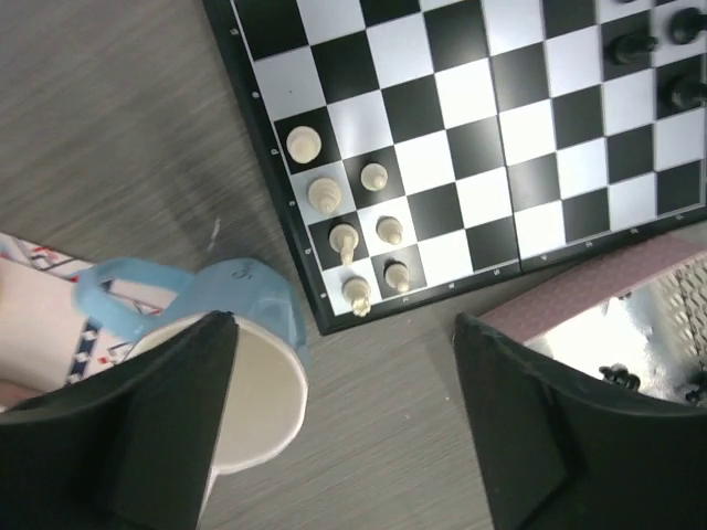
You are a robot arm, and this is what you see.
Horizontally in the image, is the off-white chessman at column 357, row 289 on the left or the right of the board at column 534, row 154? Answer: Left.
To back off from the off-white pawn at column 325, row 192, should the gripper slide right or left? Answer: Right.
To drag the board at column 534, row 154 across to the off-white chessman at column 357, row 289, does it go up or down in the image? Answer: Down.
With respect to the picture, does the off-white pawn at column 325, row 192 head down or up to reach the off-white chessman at column 357, row 289? Answer: Down.
